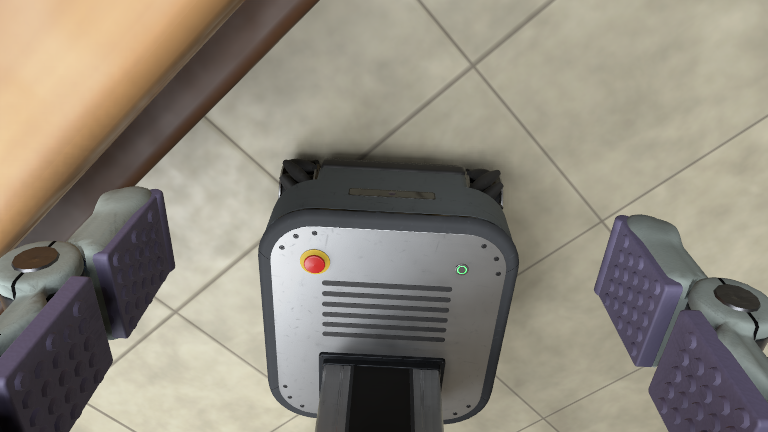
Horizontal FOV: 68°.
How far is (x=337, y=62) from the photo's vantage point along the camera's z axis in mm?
975

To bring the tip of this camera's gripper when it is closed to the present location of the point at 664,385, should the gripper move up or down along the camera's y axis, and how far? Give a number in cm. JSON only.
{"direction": "down", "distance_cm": 2.7}

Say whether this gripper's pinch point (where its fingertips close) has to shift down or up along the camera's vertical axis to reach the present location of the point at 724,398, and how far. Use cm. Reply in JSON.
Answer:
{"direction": "down", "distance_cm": 2.3}

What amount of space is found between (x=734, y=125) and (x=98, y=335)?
3.796 ft

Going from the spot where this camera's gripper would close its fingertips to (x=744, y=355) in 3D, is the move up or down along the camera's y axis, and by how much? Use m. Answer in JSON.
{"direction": "down", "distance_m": 0.018}

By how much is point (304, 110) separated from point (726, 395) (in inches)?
38.45

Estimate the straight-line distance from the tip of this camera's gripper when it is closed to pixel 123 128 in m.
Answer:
0.085

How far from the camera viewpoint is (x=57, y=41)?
117 mm

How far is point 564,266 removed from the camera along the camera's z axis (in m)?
1.193

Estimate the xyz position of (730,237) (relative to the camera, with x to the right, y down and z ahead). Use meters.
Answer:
(0.701, 0.043, 1.147)

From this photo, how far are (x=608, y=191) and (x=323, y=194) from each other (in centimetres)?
56.5

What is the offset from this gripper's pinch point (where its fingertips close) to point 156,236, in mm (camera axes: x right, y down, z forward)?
(-53, -1, -10)

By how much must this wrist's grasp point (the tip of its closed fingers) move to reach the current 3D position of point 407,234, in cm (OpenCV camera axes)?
(3.5, 2.2, 72.1)

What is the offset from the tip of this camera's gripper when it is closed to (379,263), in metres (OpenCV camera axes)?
(-0.008, 0.069, 0.750)

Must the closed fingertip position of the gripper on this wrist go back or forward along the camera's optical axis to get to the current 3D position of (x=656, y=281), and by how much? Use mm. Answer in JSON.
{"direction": "back", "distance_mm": 27}

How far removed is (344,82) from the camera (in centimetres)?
99.3

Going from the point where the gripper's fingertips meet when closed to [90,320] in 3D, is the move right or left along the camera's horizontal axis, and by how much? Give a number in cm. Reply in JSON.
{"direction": "left", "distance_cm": 5.5}

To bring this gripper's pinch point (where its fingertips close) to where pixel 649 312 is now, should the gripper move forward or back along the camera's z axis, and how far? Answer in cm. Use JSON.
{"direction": "back", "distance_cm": 2.4}

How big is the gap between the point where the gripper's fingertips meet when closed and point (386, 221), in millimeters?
713

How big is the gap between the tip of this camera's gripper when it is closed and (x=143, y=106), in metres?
0.078
